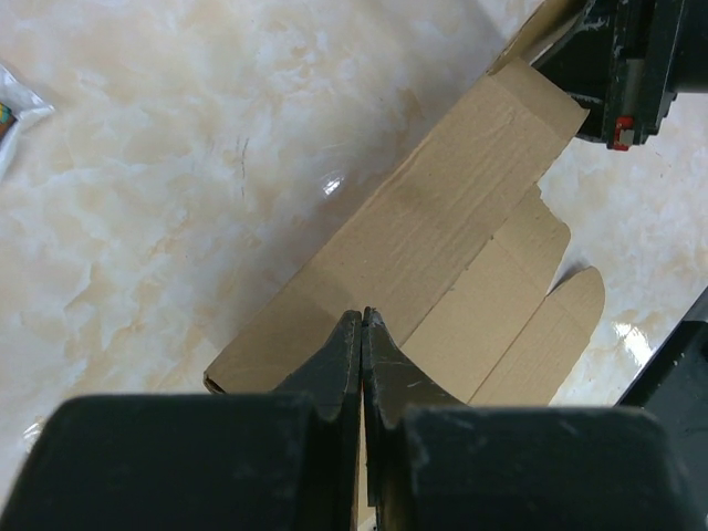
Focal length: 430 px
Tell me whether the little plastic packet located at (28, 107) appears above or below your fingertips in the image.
The little plastic packet located at (28, 107) appears above the fingertips in the image.
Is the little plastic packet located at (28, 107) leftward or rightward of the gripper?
It's left for the little plastic packet located at (28, 107).
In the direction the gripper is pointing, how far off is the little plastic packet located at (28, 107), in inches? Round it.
4 inches more.
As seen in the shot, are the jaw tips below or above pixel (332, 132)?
In the shot, the jaw tips are below pixel (332, 132).
